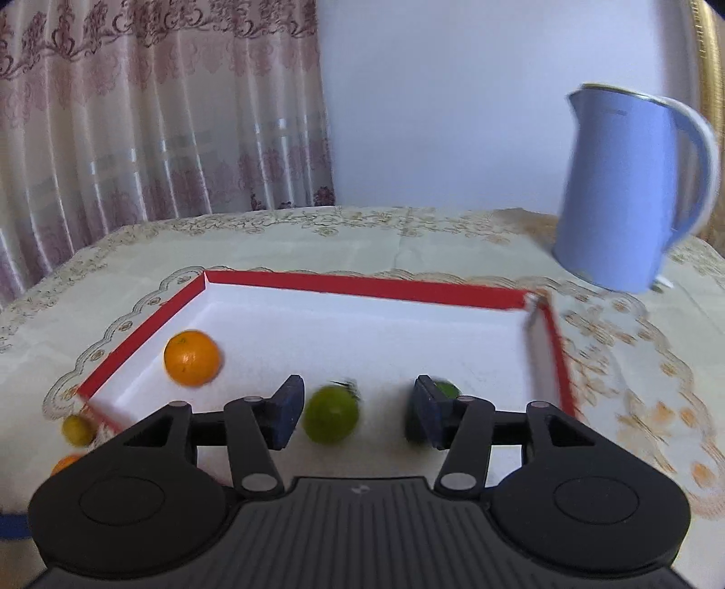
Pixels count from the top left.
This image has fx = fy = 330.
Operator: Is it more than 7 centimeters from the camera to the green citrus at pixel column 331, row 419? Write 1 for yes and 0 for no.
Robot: 1
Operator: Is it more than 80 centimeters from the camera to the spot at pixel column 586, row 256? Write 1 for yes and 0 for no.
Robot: 0
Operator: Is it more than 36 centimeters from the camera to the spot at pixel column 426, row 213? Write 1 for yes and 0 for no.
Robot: 1
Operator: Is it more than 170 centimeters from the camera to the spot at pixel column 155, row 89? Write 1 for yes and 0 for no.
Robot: 0
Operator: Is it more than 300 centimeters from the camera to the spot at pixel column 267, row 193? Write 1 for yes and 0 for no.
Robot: 0
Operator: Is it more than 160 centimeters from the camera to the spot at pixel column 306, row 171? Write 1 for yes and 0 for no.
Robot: 0
